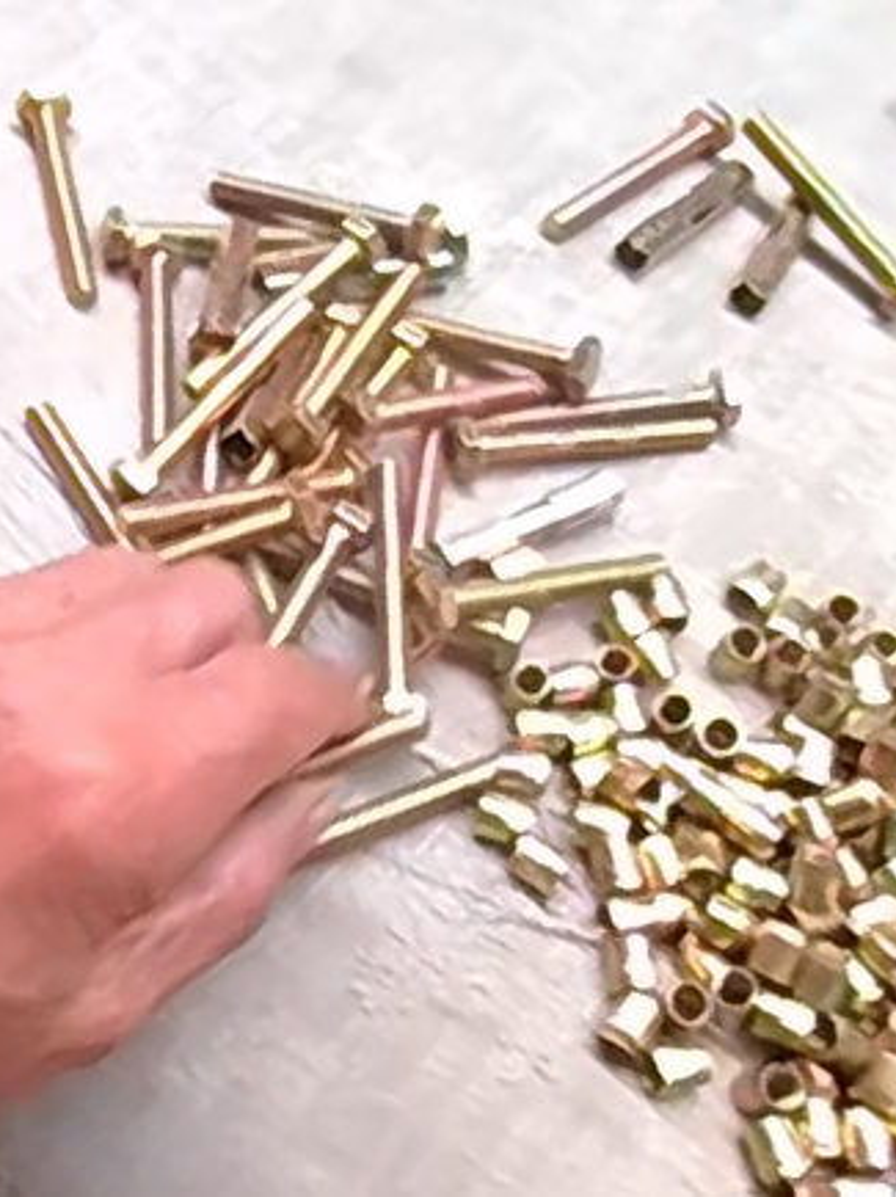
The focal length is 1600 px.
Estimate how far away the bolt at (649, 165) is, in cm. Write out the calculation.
Edge pixels: (548, 241), (729, 113)
True size ≈ 5.9 cm
Apparent size = √((729 - 548)² + (241 - 113)²) = 222 px
Depth = focal length · true size / apparent size = 1600 · 5.9 / 222 = 42.5 cm
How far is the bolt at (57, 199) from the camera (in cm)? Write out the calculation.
Edge pixels: (42, 97), (74, 307)
True size ≈ 5.5 cm
Apparent size = √((74 - 42)² + (307 - 97)²) = 212 px
Depth = focal length · true size / apparent size = 1600 · 5.5 / 212 = 41.5 cm
